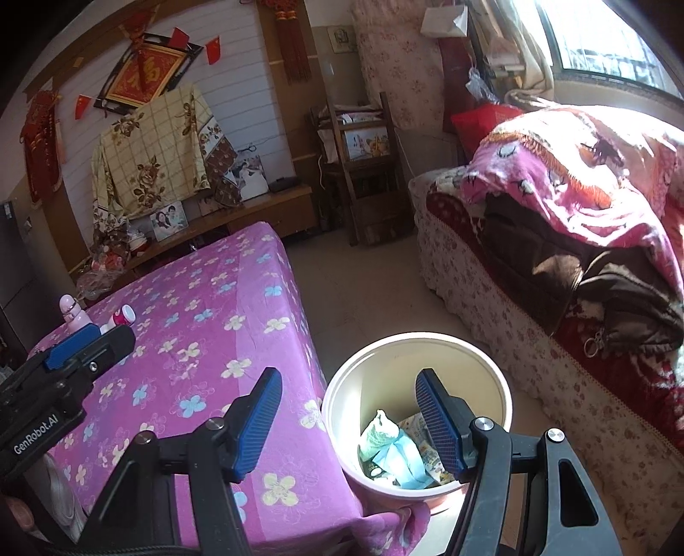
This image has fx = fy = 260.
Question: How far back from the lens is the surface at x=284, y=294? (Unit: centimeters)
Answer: 47.2 cm

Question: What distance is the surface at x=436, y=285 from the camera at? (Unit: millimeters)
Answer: 982 mm

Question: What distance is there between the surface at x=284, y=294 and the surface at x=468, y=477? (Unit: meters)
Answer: 0.444 m

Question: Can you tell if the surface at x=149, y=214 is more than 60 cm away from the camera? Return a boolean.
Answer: True

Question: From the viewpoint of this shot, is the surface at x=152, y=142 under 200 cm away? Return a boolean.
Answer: True

